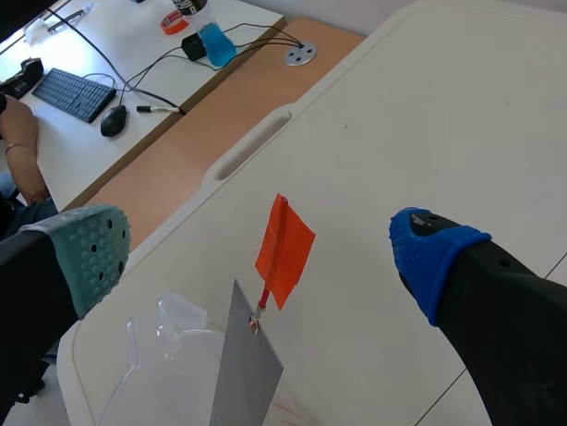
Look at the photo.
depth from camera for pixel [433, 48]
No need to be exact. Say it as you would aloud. thirty-five centimetres
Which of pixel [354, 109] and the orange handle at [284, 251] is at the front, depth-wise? the orange handle at [284, 251]
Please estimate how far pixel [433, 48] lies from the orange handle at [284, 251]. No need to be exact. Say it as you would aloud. thirty-three centimetres
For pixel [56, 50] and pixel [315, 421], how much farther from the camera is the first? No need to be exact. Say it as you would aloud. one hundred six centimetres
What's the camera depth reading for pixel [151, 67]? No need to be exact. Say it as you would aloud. ninety-eight centimetres
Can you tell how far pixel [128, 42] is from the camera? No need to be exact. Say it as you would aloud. one hundred twelve centimetres
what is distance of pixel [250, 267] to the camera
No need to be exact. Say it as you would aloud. thirty centimetres
